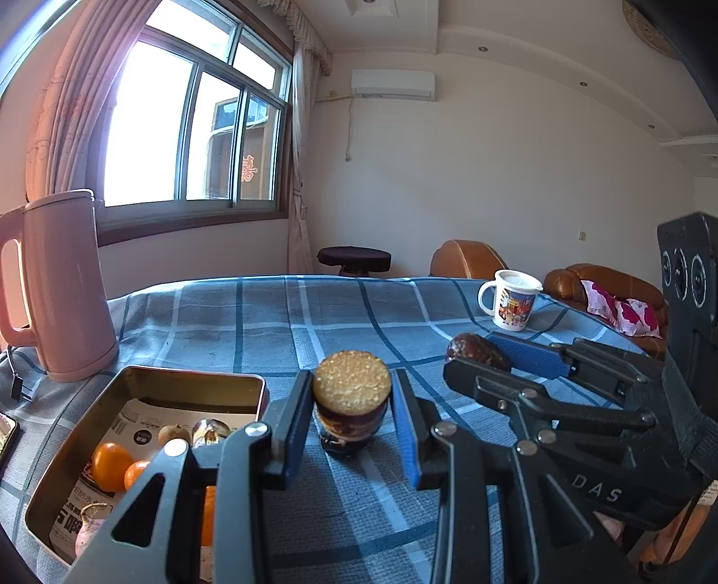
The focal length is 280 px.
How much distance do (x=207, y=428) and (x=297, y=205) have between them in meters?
2.374

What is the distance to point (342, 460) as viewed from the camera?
0.192 m

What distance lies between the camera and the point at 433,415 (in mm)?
87

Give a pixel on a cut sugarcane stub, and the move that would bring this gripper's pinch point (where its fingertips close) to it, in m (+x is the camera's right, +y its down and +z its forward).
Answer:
(351,395), offset (0.000, 0.001, -0.023)

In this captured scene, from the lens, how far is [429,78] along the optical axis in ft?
5.830

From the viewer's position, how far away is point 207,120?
1.204 m

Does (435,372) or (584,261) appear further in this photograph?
(584,261)

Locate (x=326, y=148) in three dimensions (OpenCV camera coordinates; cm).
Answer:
(-23.7, -152.7, 231.8)

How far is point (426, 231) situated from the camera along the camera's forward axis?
7.849ft

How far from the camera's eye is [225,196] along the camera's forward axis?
160.1 centimetres

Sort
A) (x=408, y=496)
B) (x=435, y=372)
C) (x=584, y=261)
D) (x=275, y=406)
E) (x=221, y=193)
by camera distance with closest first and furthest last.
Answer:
1. (x=275, y=406)
2. (x=408, y=496)
3. (x=435, y=372)
4. (x=221, y=193)
5. (x=584, y=261)

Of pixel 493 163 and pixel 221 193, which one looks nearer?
pixel 221 193

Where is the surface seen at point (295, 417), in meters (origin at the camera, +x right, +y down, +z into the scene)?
(-0.019, 0.037, 0.086)

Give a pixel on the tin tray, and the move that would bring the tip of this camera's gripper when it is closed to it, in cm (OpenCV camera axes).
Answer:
(148,382), offset (-19.2, 3.6, 7.1)

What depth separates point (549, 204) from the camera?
2.012 m

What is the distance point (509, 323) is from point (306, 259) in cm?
215.9

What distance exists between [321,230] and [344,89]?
1.500m

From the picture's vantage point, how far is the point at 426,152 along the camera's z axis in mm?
2153

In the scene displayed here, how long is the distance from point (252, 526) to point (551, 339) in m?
0.531
